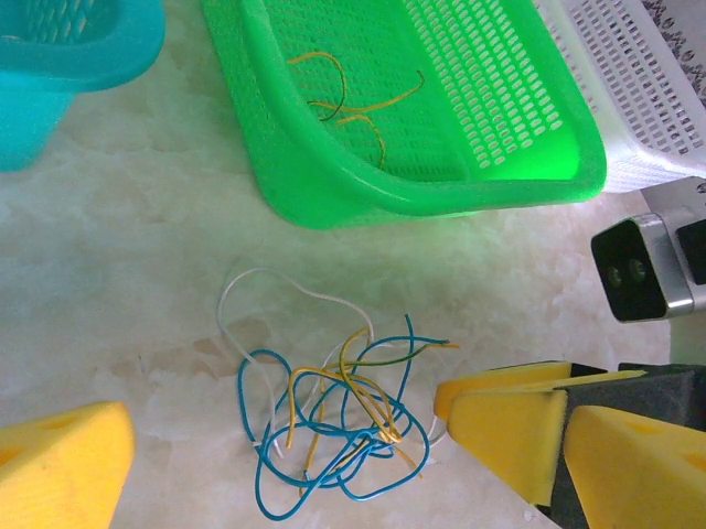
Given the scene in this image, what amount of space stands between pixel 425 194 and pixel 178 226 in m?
0.127

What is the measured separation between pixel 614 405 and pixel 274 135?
17.8 centimetres

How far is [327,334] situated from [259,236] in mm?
67

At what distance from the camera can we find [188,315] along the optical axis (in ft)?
0.687

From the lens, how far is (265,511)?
19.1 cm

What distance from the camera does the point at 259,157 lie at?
239 mm

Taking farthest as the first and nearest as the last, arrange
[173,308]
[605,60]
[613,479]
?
[605,60], [173,308], [613,479]

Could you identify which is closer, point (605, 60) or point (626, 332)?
point (626, 332)

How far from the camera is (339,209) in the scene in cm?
22.4

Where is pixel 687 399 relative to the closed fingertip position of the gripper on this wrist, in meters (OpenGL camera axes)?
(0.096, -0.003, -0.028)

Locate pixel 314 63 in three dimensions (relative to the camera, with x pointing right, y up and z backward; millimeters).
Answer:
(-23, 153, -323)

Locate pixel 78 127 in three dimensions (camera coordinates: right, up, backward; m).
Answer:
(-0.135, 0.071, -0.217)

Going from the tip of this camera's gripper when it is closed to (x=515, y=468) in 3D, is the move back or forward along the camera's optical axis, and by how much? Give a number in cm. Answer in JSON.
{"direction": "forward", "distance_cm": 3.5}

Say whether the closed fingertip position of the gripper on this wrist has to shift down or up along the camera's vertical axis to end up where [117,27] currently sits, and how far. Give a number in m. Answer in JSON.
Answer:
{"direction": "up", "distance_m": 0.105}

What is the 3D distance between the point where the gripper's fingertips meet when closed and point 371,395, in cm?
15.3

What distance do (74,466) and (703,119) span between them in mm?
631

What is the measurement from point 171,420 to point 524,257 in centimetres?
30.7

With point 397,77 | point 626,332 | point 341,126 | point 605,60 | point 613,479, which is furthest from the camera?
point 605,60

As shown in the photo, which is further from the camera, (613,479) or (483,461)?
(483,461)

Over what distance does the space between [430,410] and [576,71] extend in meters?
0.286

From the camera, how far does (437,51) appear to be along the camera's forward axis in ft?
1.265

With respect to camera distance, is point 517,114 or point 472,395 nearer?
point 472,395

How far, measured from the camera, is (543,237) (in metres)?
0.404

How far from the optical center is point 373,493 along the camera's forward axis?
0.221 m

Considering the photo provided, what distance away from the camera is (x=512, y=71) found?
0.342 m

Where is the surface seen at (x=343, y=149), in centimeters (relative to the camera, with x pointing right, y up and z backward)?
(-0.1, 4.6, -16.7)

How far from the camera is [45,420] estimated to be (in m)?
0.082
